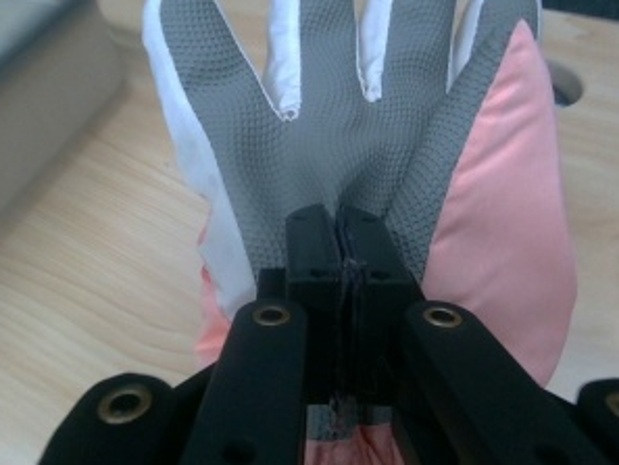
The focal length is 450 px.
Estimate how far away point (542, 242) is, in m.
0.12
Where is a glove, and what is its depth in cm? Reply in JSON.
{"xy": [397, 126], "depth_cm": 14.1}
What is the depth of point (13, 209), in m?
0.29
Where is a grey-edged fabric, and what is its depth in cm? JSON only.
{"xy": [363, 155], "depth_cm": 13.3}
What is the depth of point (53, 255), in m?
0.27
